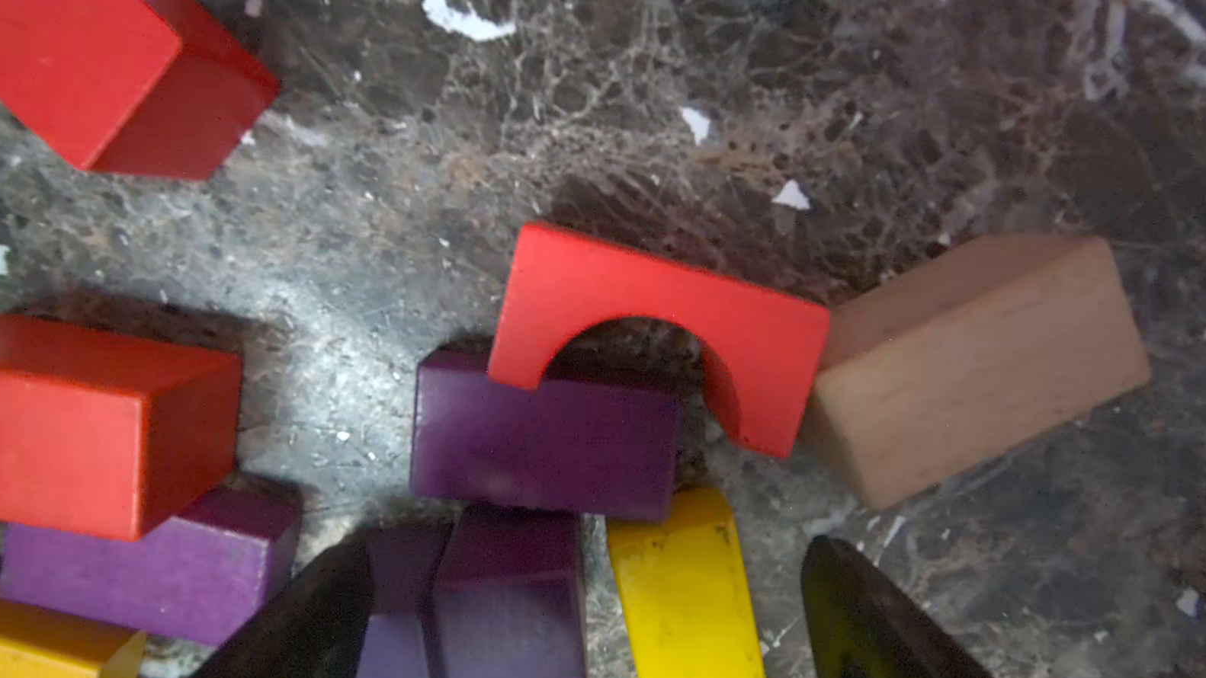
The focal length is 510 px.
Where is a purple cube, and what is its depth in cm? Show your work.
Position in the image: (572, 447)
Opposite edges: (415, 421), (675, 452)
Size in pixels = √((675 − 415)² + (452 − 421)²) = 262 px
True size ≈ 5.8 cm
Depth = focal length × true size ÷ size in pixels = 510 × 5.8 ÷ 262 = 11.3 cm
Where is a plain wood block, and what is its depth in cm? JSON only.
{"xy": [994, 342], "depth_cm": 9.8}
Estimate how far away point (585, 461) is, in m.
0.113
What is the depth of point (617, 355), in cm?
12.7
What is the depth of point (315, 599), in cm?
7.9
